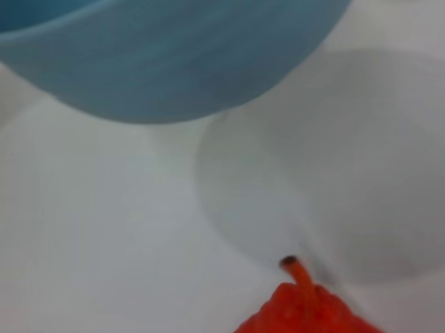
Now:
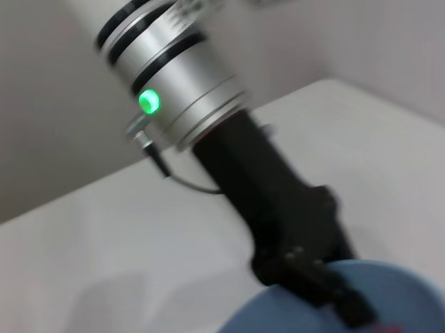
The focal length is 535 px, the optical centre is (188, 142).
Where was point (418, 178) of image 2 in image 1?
out of view
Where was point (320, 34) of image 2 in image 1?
out of view
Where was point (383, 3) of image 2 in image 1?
out of view
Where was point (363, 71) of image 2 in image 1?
out of view
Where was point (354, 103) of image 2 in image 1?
out of view
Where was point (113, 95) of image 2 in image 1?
out of view
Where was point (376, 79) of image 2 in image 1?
out of view
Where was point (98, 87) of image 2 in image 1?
out of view
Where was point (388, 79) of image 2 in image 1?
out of view
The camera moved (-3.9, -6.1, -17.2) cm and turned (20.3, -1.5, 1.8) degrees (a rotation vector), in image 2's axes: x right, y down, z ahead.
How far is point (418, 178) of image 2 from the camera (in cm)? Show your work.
In image 1: out of view, so can't triangulate
Depth ≈ 56.6 cm
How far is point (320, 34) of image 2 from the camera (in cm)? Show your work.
In image 1: out of view, so can't triangulate
Depth ≈ 83.1 cm
